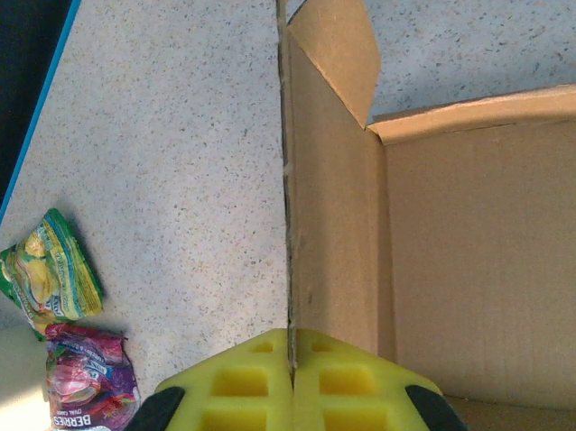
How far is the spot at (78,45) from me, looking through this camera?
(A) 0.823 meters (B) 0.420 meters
B
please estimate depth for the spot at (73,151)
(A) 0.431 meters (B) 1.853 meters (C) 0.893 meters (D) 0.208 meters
A
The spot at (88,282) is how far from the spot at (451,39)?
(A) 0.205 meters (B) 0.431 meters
B
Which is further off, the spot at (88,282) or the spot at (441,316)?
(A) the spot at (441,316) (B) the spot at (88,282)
B
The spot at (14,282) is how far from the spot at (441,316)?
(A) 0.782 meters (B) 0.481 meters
B
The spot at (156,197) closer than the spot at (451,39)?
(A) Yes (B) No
B
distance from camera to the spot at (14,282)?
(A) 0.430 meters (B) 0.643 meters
A
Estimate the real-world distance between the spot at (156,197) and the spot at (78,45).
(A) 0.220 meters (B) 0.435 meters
A
